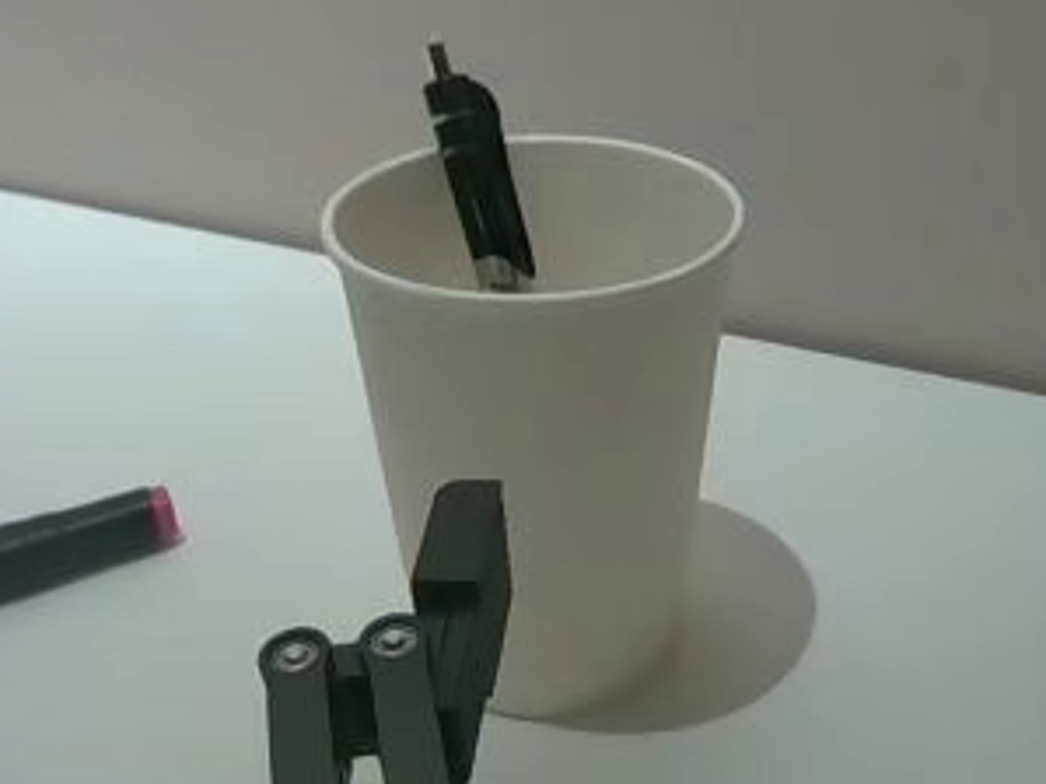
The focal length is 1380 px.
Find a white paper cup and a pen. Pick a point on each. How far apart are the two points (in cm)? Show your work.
White paper cup: pixel (571, 386), depth ≈ 26.4 cm
Pen: pixel (463, 106), depth ≈ 31.8 cm
Difference across the image ≈ 6.6 cm
Depth difference = 31.8 - 26.4 = 5.4 cm
Straight-line distance = √(difference across the image² + depth difference²) = √(6.6² + 5.4²) = 8.5 cm
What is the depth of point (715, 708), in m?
0.316
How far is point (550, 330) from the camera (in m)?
0.256
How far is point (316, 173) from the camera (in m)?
0.529
